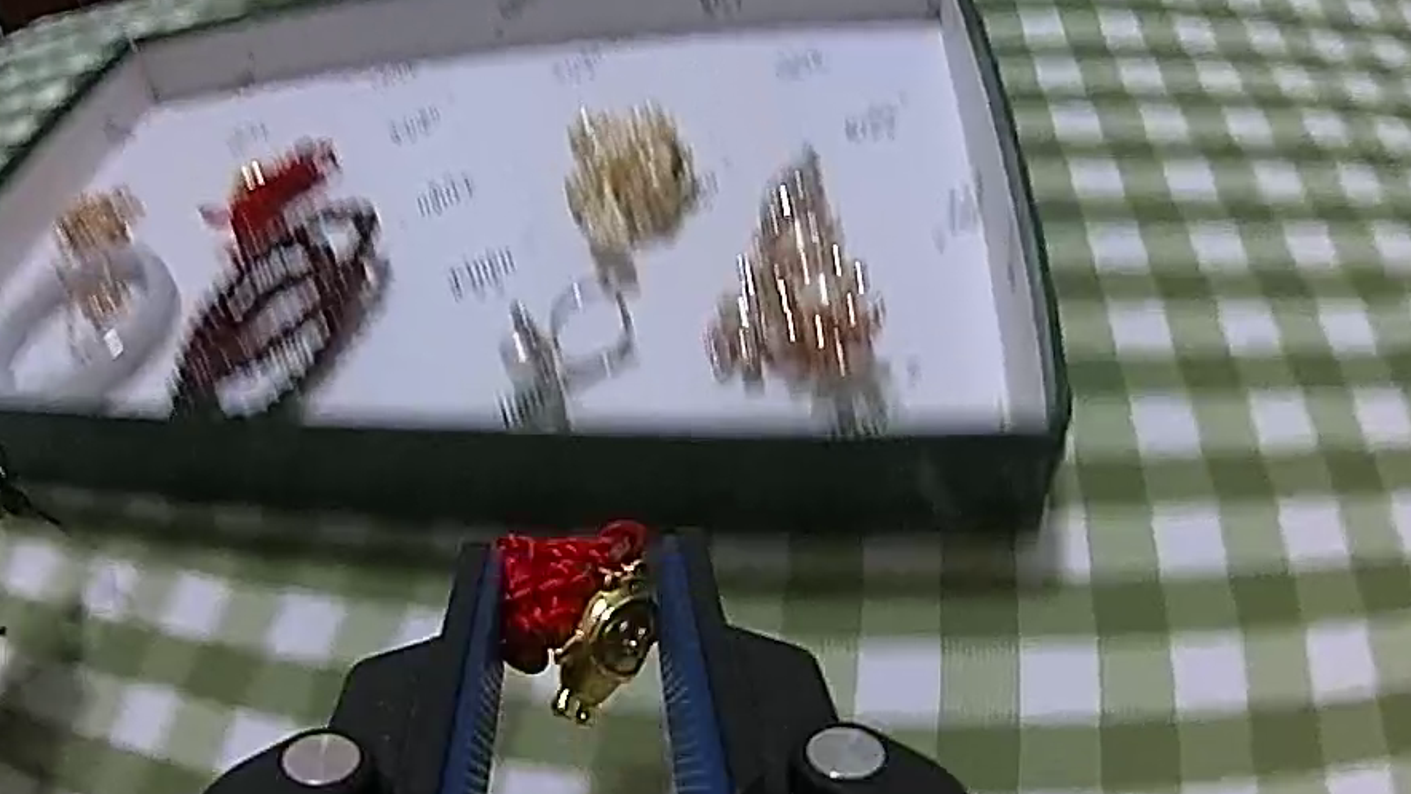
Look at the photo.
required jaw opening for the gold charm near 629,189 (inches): 1.4
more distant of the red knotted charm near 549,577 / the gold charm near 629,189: gold charm
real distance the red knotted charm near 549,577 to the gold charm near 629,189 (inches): 5.7
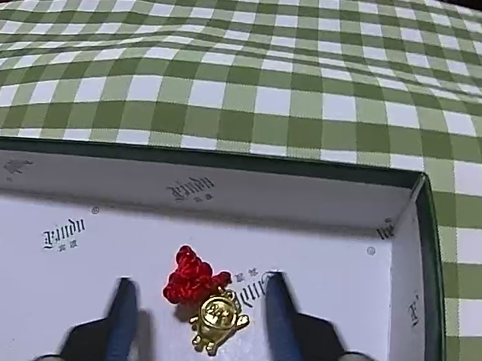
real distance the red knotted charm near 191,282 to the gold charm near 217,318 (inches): 0.6
